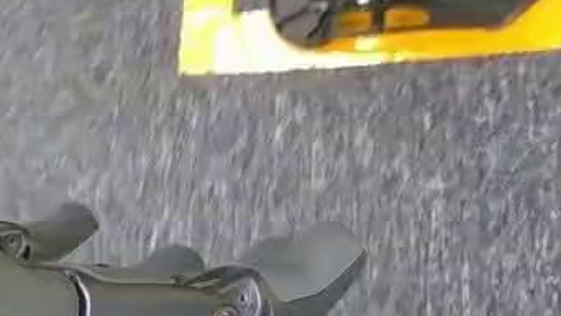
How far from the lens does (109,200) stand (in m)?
0.794

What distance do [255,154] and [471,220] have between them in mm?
210

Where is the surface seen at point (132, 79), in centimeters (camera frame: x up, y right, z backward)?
(9.0, -17.1, -79.5)

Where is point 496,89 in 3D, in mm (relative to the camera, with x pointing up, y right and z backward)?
(60, 179, -630)

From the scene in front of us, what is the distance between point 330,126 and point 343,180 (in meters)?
0.053

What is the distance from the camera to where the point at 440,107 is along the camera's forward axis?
649mm

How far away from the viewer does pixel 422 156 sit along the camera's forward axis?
2.134ft

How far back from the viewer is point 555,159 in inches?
23.85

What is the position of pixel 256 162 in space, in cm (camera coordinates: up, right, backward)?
(-0.4, -2.6, -71.6)

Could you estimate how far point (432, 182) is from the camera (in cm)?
64.5

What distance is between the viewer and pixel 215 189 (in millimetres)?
732

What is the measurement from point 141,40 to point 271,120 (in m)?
0.196

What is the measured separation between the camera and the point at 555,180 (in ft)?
1.985

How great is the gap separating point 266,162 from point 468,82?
20.2cm

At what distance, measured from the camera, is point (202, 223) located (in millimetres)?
734

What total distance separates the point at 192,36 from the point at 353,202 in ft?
0.840

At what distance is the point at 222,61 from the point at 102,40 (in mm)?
172

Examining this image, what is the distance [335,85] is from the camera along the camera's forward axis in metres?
0.693

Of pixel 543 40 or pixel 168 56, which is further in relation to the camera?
pixel 168 56
